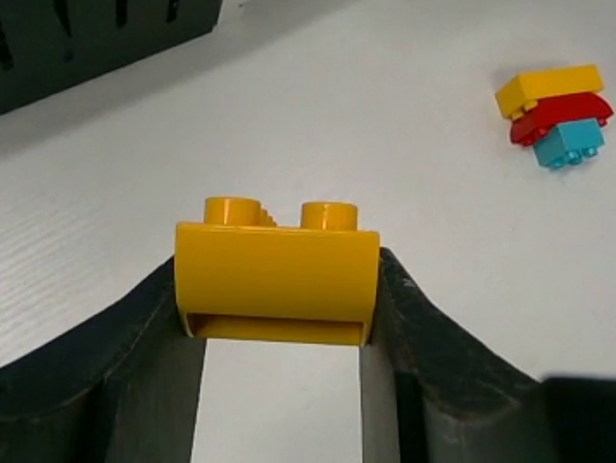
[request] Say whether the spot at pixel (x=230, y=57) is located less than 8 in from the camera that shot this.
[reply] No
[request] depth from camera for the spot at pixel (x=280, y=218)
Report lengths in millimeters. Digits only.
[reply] 404
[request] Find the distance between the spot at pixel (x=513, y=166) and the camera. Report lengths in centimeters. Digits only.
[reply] 45.5
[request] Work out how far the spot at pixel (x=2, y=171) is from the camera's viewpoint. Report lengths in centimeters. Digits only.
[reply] 37.0
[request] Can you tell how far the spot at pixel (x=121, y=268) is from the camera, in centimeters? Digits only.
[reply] 37.4
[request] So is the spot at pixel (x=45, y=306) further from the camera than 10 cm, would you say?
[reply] Yes
